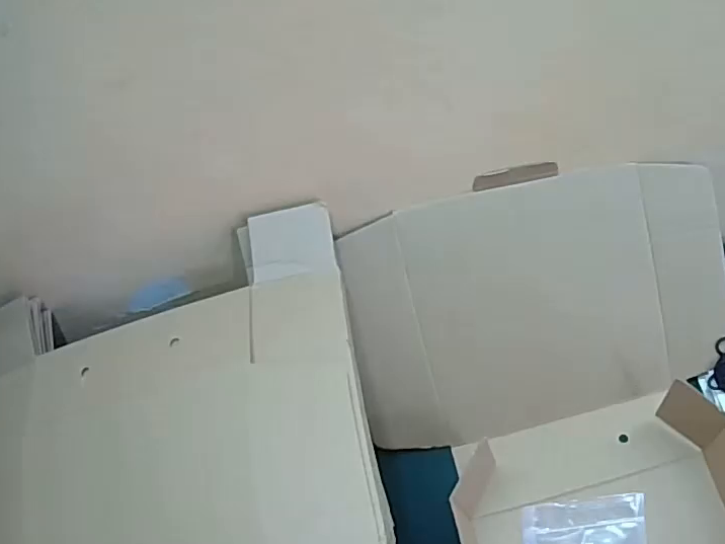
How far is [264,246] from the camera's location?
0.691m

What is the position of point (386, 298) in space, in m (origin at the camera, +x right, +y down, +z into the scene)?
(0.030, 0.032, 0.751)

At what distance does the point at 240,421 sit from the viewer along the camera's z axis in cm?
57.3

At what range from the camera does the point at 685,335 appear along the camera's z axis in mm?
711

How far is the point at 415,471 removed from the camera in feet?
2.406

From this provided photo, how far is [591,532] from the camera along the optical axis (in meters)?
0.412

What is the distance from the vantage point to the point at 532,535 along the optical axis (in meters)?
0.416

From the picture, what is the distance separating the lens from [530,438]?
727mm

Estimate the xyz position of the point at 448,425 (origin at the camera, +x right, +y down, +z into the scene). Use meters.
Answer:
(0.103, 0.189, 0.744)

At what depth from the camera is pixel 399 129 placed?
74.0cm

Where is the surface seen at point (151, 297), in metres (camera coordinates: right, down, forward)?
(-0.281, 0.023, 0.785)

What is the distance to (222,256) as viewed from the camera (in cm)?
76.9
